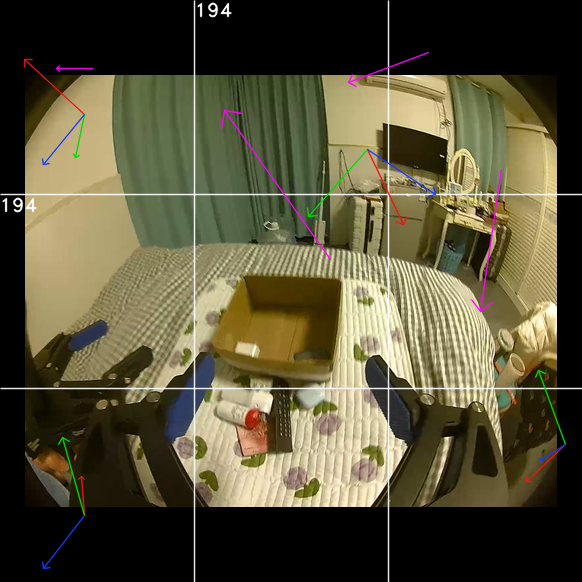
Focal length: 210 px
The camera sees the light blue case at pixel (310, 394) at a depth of 351 millimeters.
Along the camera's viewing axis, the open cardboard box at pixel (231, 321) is 412 millimeters out.
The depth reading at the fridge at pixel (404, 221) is 1587 millimeters.
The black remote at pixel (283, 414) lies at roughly 324 millimeters from the camera.
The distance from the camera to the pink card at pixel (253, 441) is 295 millimeters.
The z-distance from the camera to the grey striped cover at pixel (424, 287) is 497 millimeters.
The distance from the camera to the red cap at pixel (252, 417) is 303 millimeters.
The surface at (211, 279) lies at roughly 610 millimeters from the camera.
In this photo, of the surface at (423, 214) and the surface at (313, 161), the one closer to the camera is the surface at (423, 214).
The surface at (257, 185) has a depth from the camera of 2075 millimeters.
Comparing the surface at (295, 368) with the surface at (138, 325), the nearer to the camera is the surface at (295, 368).
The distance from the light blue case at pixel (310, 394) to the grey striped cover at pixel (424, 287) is 428 millimeters.
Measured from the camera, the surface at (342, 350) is 416 millimeters away.
